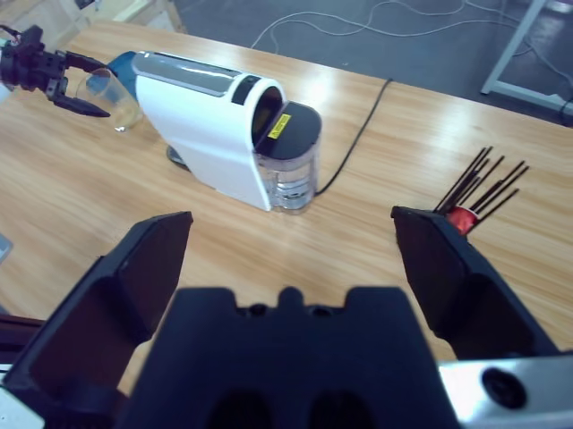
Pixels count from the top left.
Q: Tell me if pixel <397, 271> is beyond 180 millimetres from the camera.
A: Yep.
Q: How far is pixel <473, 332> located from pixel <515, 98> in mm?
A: 2082
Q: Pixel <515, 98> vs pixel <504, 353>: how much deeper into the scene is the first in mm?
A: 1472
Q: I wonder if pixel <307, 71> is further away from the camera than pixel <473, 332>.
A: Yep.
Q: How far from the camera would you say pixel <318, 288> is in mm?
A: 437
